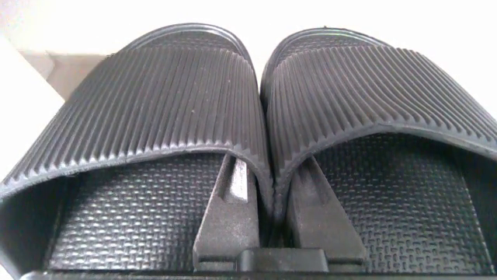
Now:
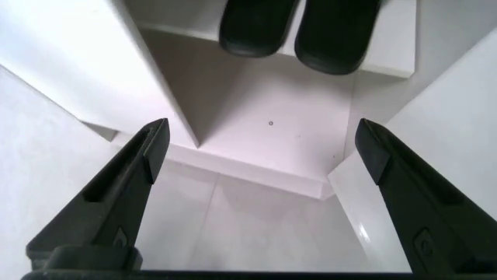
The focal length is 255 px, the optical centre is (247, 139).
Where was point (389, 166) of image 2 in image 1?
on the gripper
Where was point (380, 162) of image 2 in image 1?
on the gripper
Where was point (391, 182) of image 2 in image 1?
on the gripper
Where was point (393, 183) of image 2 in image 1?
on the gripper
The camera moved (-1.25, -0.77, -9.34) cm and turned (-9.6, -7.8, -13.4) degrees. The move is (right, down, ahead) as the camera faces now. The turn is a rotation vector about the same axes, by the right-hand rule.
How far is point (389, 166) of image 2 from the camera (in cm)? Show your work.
Match in image 1: it moves with the camera, so can't triangulate
Depth ≈ 10.0 cm
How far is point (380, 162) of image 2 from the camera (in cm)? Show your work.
Match in image 1: it moves with the camera, so can't triangulate
Depth ≈ 10.5 cm
